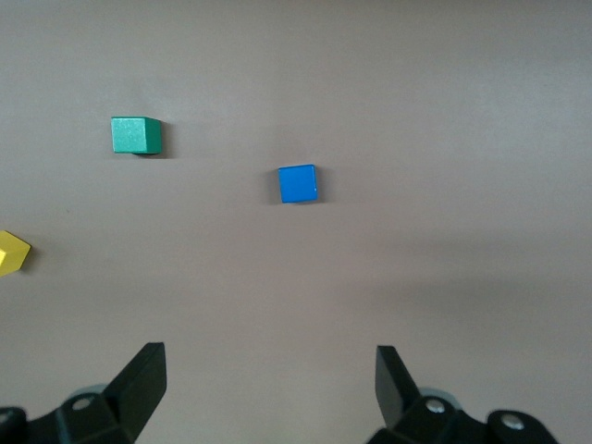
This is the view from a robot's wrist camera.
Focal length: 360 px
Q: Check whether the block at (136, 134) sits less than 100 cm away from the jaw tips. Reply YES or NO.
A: YES
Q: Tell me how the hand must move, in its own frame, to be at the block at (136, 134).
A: 21.2 cm left, then 14.4 cm up, then 35.4 cm forward
